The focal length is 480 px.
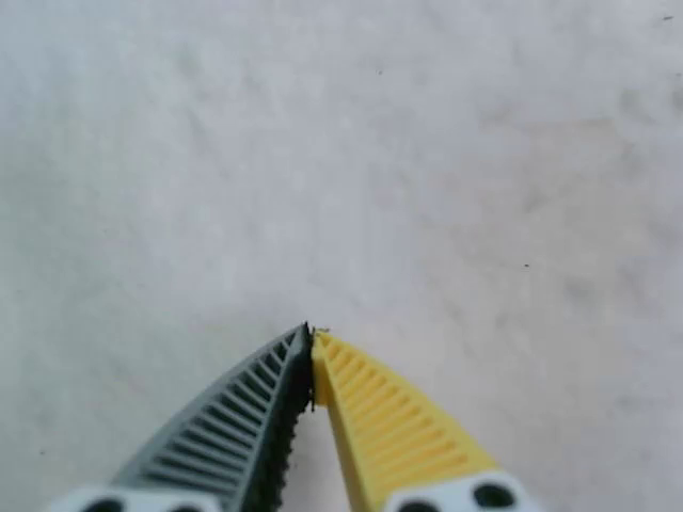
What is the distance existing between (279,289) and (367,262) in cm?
3.0

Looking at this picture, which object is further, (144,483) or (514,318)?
(514,318)

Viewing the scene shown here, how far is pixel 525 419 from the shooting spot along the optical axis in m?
0.14

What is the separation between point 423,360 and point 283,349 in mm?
47

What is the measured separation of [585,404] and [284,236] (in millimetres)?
105

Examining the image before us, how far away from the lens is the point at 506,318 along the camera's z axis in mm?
147

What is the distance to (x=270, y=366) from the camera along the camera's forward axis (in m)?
0.12

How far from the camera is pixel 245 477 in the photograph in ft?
0.27

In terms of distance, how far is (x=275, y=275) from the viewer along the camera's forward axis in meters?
0.16

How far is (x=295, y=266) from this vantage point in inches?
6.21

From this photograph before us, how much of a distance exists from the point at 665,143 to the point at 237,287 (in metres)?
0.14

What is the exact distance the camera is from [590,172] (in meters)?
0.15

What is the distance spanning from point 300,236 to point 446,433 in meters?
0.09

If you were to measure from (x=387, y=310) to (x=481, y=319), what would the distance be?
29mm

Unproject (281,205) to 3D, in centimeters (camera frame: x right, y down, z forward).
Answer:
(-2.1, -1.8, 16.1)

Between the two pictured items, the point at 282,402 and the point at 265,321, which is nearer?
the point at 282,402

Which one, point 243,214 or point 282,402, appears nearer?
point 282,402

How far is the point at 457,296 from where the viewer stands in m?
0.15

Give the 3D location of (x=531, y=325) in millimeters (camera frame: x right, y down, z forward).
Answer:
(57, 21, 146)

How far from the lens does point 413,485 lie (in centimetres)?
8.0

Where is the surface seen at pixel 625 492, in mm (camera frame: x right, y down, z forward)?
(78, 65, 132)
